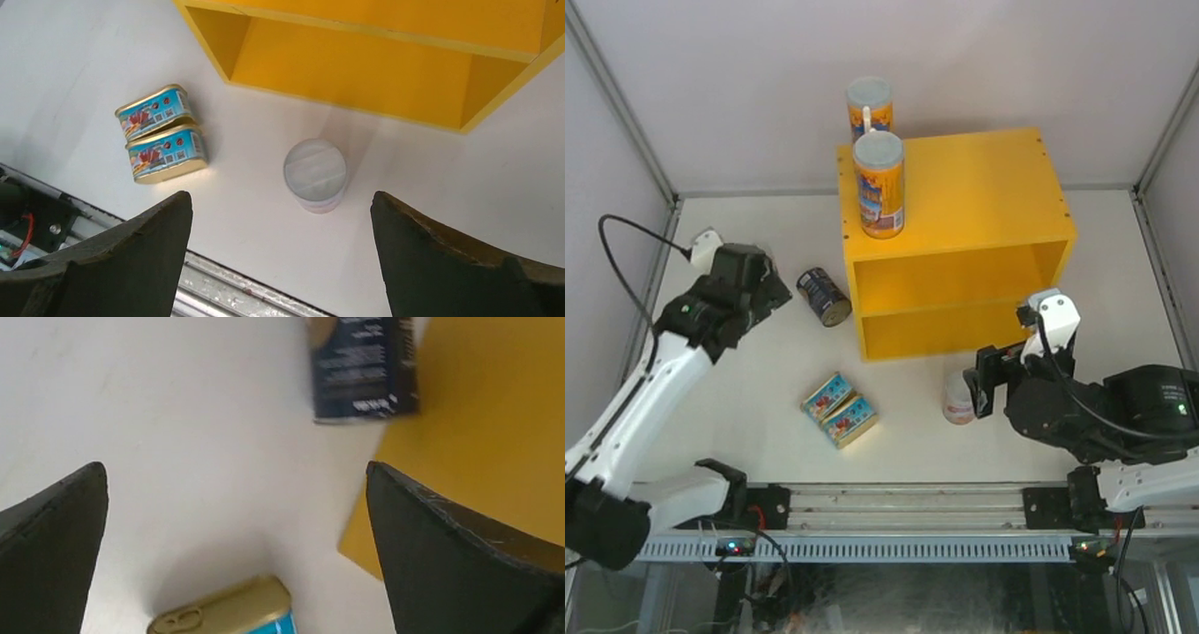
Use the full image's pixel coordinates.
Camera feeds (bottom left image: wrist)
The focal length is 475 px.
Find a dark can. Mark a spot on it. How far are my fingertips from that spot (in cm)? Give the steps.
Where the fingertips would meet: at (236, 475), depth ≈ 14.9 cm
Dark can: at (361, 336), depth ≈ 29.6 cm
Forward = object depth − fingertip depth = 29.6 − 14.9 = 14.7 cm
Right of the fingertips ≈ 7.6 cm
Down from the fingertips ≈ -6.8 cm
Straight-line distance = √(forward² + right² + down²) = √(14.7² + 7.6² + (-6.8)²) = 17.9 cm
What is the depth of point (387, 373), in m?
0.297
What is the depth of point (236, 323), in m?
0.345
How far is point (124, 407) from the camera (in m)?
0.327
